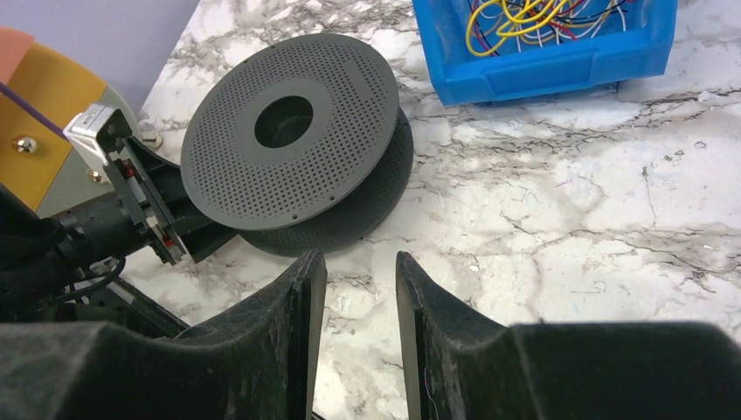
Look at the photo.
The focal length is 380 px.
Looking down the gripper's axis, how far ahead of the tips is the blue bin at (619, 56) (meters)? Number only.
0.148
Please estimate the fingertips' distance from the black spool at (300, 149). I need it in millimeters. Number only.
174
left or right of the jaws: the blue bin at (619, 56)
right
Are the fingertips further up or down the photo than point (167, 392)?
up
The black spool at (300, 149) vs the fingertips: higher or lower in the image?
higher
